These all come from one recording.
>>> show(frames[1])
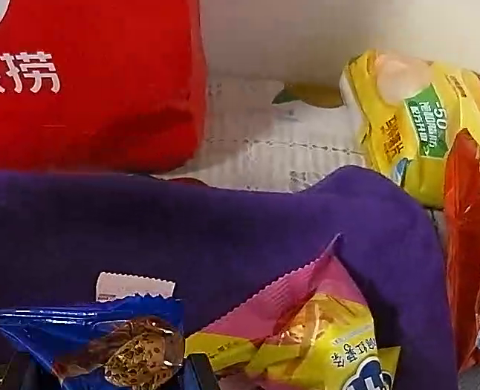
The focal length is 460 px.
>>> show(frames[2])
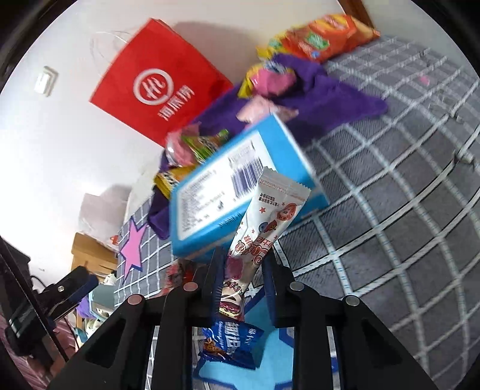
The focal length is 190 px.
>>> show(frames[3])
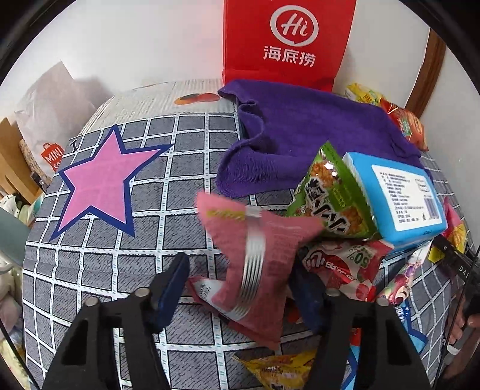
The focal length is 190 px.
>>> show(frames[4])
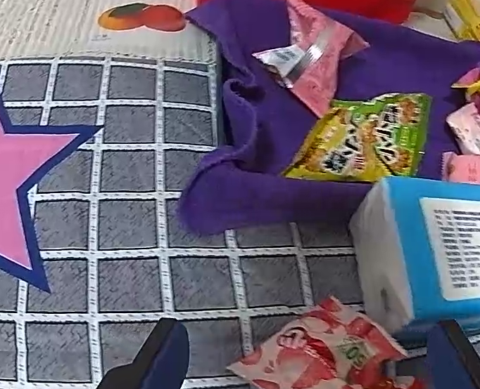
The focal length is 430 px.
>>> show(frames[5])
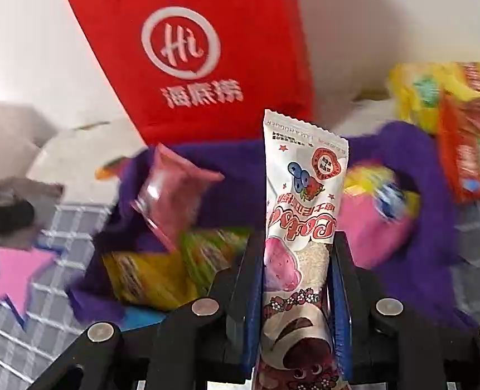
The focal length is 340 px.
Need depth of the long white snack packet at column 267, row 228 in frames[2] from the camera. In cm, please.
9.7 centimetres
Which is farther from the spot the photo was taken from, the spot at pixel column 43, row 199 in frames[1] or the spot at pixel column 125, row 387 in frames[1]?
The spot at pixel column 43, row 199 in frames[1]
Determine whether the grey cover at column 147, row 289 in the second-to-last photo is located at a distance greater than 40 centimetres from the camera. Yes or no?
No
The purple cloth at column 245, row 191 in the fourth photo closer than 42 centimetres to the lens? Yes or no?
Yes
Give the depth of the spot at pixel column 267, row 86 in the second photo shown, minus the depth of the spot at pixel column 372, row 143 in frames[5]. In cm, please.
-12.4 centimetres
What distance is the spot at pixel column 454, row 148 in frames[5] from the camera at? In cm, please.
27.5 centimetres
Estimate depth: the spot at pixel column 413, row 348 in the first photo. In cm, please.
19.5 centimetres
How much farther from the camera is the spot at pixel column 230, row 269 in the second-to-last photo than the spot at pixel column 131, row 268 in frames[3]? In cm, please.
12.5 centimetres
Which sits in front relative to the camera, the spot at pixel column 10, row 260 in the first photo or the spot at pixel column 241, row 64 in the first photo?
The spot at pixel column 10, row 260 in the first photo
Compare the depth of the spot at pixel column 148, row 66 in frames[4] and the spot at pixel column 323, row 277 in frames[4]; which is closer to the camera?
The spot at pixel column 323, row 277 in frames[4]
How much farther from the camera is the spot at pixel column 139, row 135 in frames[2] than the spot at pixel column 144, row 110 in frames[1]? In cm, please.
23.9 centimetres
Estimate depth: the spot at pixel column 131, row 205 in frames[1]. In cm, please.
23.4 centimetres
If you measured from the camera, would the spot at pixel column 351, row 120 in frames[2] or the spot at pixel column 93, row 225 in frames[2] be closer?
The spot at pixel column 351, row 120 in frames[2]
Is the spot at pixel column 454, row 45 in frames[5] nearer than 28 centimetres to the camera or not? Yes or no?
No
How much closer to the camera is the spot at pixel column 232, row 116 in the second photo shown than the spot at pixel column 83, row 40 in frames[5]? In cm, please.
14.5 centimetres
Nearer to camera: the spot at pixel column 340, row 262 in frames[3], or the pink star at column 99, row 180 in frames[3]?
The spot at pixel column 340, row 262 in frames[3]
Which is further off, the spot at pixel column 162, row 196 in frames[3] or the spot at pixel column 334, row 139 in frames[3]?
The spot at pixel column 334, row 139 in frames[3]
